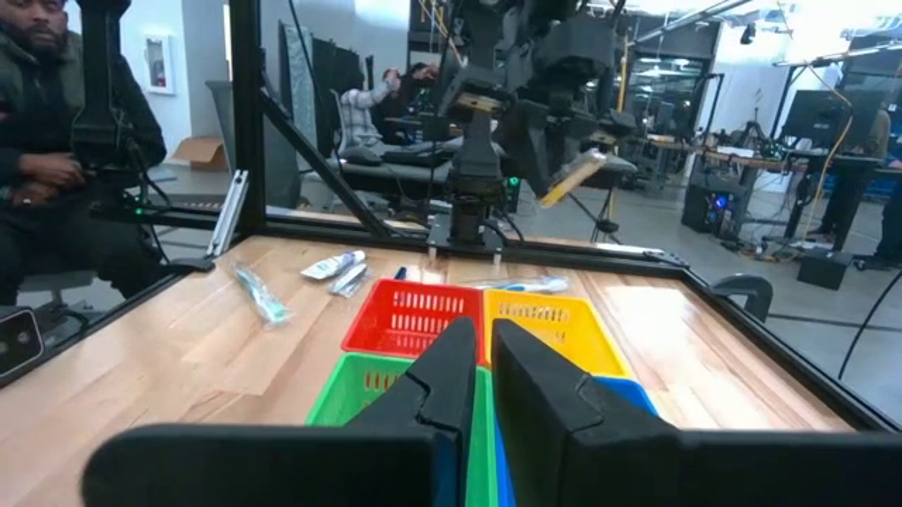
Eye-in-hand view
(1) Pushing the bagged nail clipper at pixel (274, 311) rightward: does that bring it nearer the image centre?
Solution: Yes
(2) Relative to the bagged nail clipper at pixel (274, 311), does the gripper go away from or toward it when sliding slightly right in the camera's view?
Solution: Away from
